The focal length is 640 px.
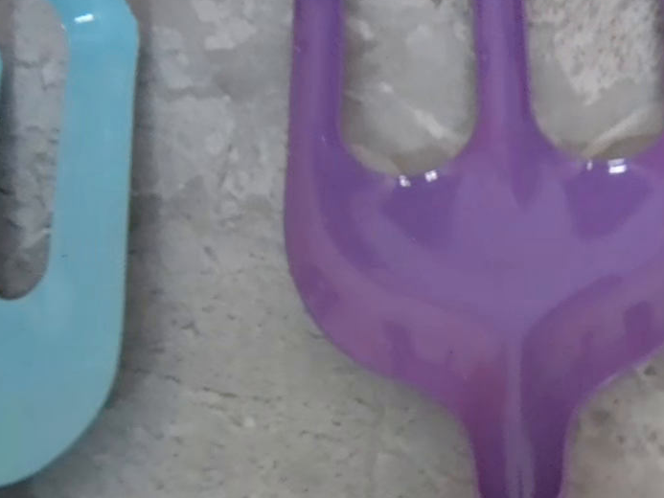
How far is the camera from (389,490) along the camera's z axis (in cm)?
10.0

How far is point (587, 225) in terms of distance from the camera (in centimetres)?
9.1

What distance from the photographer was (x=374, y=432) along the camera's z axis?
103 mm

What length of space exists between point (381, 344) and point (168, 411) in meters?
0.042

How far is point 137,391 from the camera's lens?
0.120m

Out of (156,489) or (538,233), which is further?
(156,489)

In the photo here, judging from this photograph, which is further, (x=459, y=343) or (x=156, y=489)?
(x=156, y=489)

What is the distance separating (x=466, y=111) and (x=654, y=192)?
0.035m

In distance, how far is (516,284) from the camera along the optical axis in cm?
9.0

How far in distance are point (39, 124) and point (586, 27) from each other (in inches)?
3.83

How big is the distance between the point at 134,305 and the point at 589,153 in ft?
0.263

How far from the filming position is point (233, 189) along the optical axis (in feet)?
0.404

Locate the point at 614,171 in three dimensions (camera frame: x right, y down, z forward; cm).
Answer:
(4.2, -1.2, 9.4)

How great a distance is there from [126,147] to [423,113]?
0.162 feet

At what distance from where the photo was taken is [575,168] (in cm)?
9.6

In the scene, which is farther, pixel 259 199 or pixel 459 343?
pixel 259 199

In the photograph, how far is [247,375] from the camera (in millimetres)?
114

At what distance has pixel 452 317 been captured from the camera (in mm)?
91

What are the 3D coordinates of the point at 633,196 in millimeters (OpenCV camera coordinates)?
(44, -8, 91)

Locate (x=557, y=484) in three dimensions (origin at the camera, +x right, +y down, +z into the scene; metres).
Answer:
(0.029, 0.029, 0.078)

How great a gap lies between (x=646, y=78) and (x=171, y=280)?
8.6 cm
